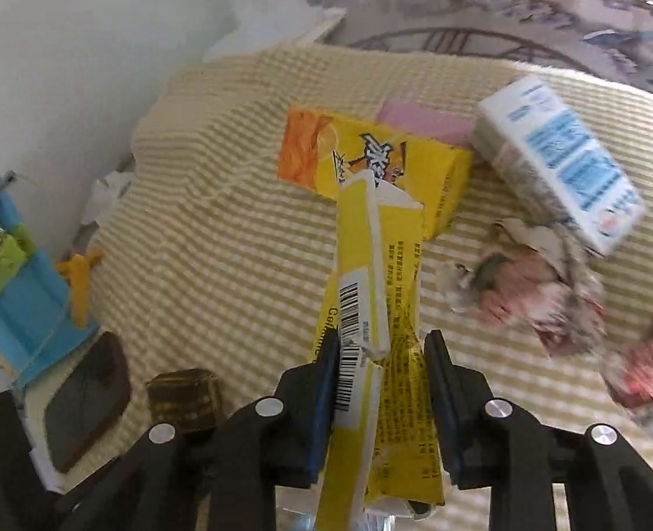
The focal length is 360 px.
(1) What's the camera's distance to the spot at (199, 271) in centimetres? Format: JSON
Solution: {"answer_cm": 28.7}
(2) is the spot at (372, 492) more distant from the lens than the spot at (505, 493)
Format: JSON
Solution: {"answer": true}
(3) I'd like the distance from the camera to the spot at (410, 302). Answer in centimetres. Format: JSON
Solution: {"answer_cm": 10.7}
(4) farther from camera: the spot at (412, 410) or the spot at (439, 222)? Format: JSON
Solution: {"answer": "spot at (439, 222)"}
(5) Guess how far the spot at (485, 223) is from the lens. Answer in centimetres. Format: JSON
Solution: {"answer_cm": 21.3}
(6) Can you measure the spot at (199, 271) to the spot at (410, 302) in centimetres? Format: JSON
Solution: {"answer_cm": 22.4}
